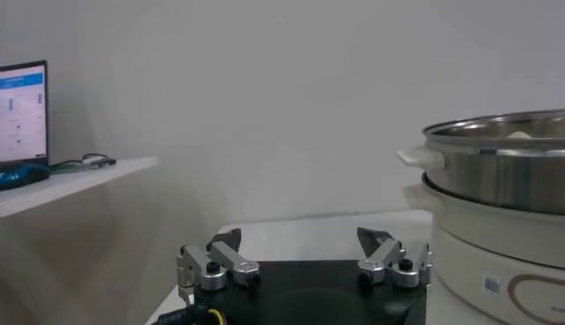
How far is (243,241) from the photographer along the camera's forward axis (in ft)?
2.120

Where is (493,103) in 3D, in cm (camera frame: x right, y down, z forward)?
(46.0, -13.6, 63.6)

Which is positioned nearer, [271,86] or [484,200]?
[484,200]

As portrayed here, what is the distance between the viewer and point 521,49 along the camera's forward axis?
608 millimetres

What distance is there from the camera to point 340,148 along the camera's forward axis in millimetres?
699

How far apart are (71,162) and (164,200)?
0.807 feet

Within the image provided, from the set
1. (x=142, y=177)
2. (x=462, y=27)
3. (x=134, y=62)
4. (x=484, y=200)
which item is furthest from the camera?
(x=142, y=177)

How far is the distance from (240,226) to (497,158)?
578mm

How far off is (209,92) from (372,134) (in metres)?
0.406

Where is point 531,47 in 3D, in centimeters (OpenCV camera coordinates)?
(51.9, -24.8, 60.5)

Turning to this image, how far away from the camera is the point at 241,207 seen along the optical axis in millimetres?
761

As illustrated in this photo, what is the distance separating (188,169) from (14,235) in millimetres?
607

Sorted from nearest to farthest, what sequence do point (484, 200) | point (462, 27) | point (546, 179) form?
1. point (546, 179)
2. point (484, 200)
3. point (462, 27)

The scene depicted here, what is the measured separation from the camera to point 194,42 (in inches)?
27.37

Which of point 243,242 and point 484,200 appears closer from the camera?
point 484,200

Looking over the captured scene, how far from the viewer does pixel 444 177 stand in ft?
1.166

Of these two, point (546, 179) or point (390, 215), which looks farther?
point (390, 215)

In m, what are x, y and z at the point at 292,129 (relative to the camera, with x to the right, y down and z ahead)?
(0.018, -0.087, 0.704)

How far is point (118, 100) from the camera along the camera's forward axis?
0.749 m

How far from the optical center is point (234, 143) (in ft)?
2.395

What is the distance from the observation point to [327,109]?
685 mm

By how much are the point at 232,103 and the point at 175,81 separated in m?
0.156

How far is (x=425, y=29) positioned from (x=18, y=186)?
0.801m
